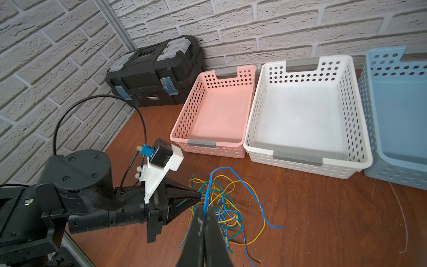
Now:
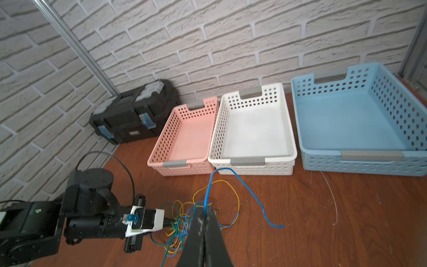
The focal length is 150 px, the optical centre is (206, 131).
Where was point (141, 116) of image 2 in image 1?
[162, 80]
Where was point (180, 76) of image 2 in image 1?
[210, 33]
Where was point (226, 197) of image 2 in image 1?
[258, 189]
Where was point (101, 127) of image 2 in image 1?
[118, 87]
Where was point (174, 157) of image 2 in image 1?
[197, 132]
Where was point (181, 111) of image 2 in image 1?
[207, 78]
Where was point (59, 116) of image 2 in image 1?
[74, 70]
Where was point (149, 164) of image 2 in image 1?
[171, 138]
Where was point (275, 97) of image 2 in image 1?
[334, 75]
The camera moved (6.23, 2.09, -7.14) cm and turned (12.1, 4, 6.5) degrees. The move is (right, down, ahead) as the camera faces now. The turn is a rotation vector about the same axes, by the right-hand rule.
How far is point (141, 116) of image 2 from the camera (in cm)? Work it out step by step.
In image 1: (162, 80)
Lens distortion: small
Corrected for the turn = (162, 80) rotated by (-12.1, -4, -6.5) degrees = (149, 118)
Parallax in x = 149 − 141 = 8 px, too small to triangulate
Depth by eye ≈ 61.1 cm
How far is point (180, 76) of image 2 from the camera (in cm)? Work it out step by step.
In image 1: (210, 33)
Lens distortion: small, but non-square pixels can throw off triangulation
Depth by eye ≈ 70.1 cm
